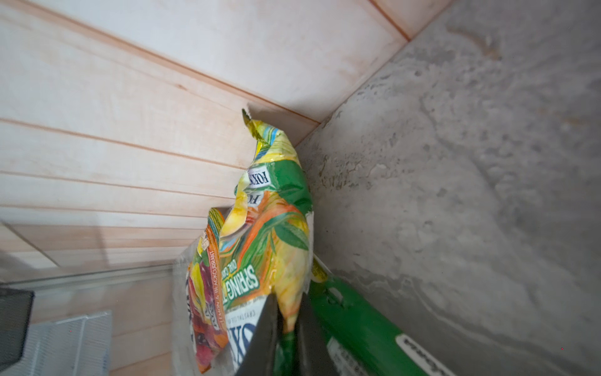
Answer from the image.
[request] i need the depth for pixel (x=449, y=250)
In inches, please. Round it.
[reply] Maybe 3in.
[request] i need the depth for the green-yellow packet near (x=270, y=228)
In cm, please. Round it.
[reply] Approximately 10cm.
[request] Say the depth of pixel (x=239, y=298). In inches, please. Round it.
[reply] About 4in.
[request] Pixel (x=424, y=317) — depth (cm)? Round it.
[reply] Around 9cm.
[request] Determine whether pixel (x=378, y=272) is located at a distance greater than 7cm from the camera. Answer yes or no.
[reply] Yes
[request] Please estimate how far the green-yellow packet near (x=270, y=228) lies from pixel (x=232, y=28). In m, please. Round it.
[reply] 0.08m or so.
